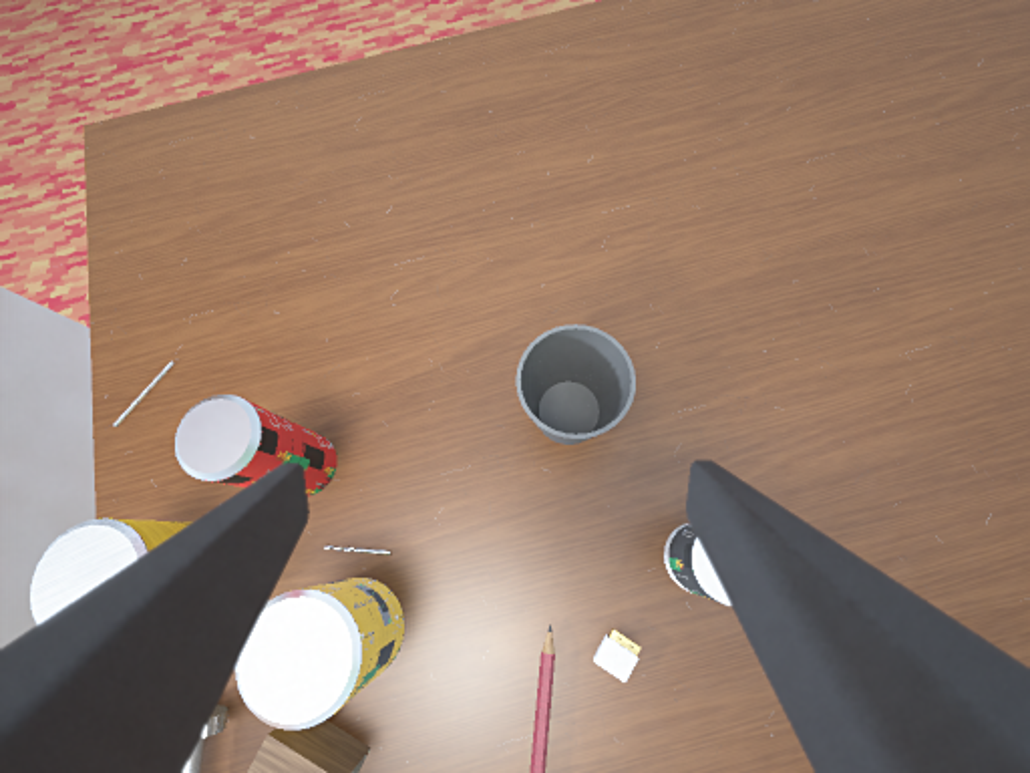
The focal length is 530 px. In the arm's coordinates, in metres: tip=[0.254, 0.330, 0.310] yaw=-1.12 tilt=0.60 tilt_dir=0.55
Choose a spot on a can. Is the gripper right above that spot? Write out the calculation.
Can: pixel (318, 651)
Spot straight below the gripper: (529, 524)
Gap right in the image ≈ -0.120 m
Gap up in the image ≈ -0.071 m
Image right, in the arm's axes = (cos(yaw), sin(yaw)) = (cos(-1.12), sin(-1.12)) = (0.436, -0.900)
Image up, in the arm's axes = (-sin(yaw), cos(yaw)) = (0.900, 0.436)
Move = gap right * image right + gap up * image up = -0.120 * (0.436, -0.900) + (-0.071) * (0.900, 0.436) = (-0.116, 0.077) m
New position = tip + move = (0.254, 0.330) + (-0.116, 0.077) = (0.138, 0.407) m
Length of the move = sqrt((-0.116)^2 + 0.077^2) = 0.139 m
Lined up (within 0.02 m)? 0.139 >= 0.02, so no
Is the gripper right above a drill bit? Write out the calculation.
Drill bit: pixel (363, 550)
Spot straight below the gripper: (529, 524)
Gap right in the image ≈ -0.132 m
Gap up in the image ≈ -0.017 m
Image right, in the arm's axes = (cos(yaw), sin(yaw)) = (cos(-1.12), sin(-1.12)) = (0.436, -0.900)
Image up, in the arm's axes = (-sin(yaw), cos(yaw)) = (0.900, 0.436)
Move = gap right * image right + gap up * image up = -0.132 * (0.436, -0.900) + (-0.017) * (0.900, 0.436) = (-0.073, 0.111) m
New position = tip + move = (0.254, 0.330) + (-0.073, 0.111) = (0.181, 0.441) m
Length of the move = sqrt((-0.073)^2 + 0.111^2) = 0.133 m
Lined up (within 0.02 m)? 0.133 >= 0.02, so no
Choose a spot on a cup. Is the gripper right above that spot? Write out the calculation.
Cup: pixel (576, 383)
Spot straight below the gripper: (529, 524)
Gap right in the image ≈ 0.043 m
Gap up in the image ≈ 0.115 m
Image right, in the arm's axes = (cos(yaw), sin(yaw)) = (cos(-1.12), sin(-1.12)) = (0.436, -0.900)
Image up, in the arm's axes = (-sin(yaw), cos(yaw)) = (0.900, 0.436)
Move = gap right * image right + gap up * image up = 0.043 * (0.436, -0.900) + 0.115 * (0.900, 0.436) = (0.122, 0.011) m
New position = tip + move = (0.254, 0.330) + (0.122, 0.011) = (0.376, 0.341) m
Length of the move = sqrt(0.122^2 + 0.011^2) = 0.122 m
Lined up (within 0.02 m)? 0.122 >= 0.02, so no
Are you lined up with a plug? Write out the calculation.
Plug: pixel (618, 655)
Spot straight below the gripper: (529, 524)
Gap right in the image ≈ 0.063 m
Gap up in the image ≈ -0.093 m
Image right, in the arm's axes = (cos(yaw), sin(yaw)) = (cos(-1.12), sin(-1.12)) = (0.436, -0.900)
Image up, in the arm's axes = (-sin(yaw), cos(yaw)) = (0.900, 0.436)
Move = gap right * image right + gap up * image up = 0.063 * (0.436, -0.900) + (-0.093) * (0.900, 0.436) = (-0.056, -0.097) m
New position = tip + move = (0.254, 0.330) + (-0.056, -0.097) = (0.198, 0.233) m
Length of the move = sqrt((-0.056)^2 + (-0.097)^2) = 0.112 m
Lined up (within 0.02 m)? 0.112 >= 0.02, so no
